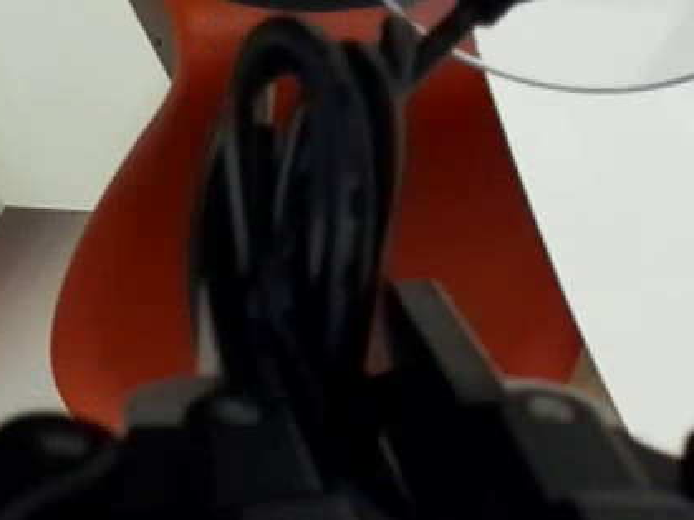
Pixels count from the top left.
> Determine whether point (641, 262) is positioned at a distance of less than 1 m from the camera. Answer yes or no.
yes
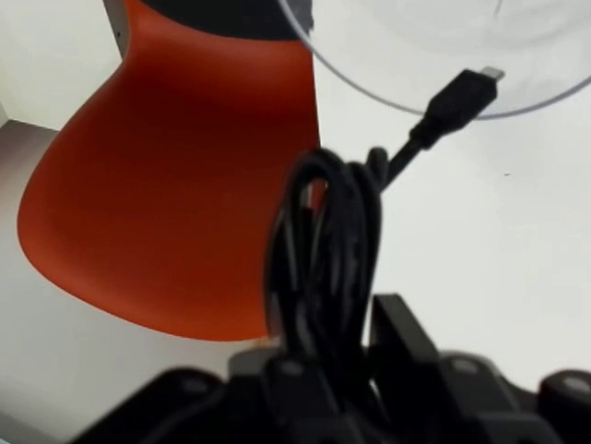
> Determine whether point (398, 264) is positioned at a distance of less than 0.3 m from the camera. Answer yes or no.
no
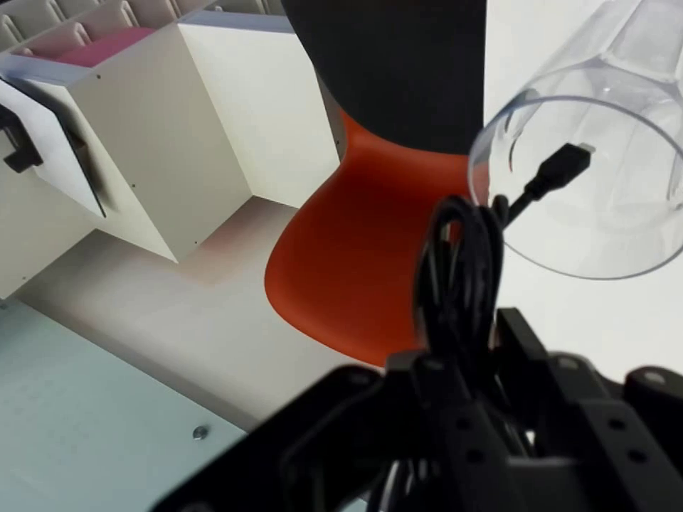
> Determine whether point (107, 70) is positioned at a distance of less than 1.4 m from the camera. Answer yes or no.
yes
